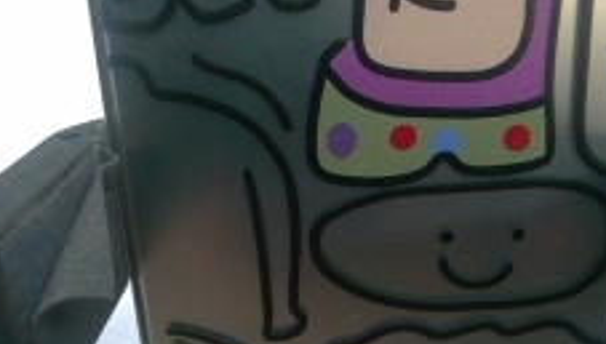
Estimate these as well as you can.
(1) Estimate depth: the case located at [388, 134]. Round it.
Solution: Roughly 7 cm from the viewpoint.
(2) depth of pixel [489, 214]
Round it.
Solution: Somewhere near 8 cm.
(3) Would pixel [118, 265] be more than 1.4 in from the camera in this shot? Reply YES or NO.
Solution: YES
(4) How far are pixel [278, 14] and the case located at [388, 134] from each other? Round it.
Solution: Around 2 cm.
